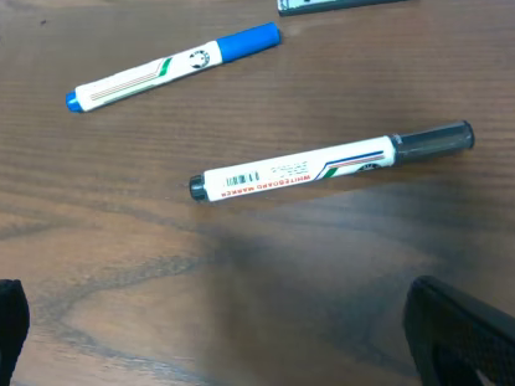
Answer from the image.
Relative to my fingers, the blue-capped white marker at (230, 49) is on my right.
From the viewpoint of this photo, the blue-capped white marker is 24.8 centimetres away.
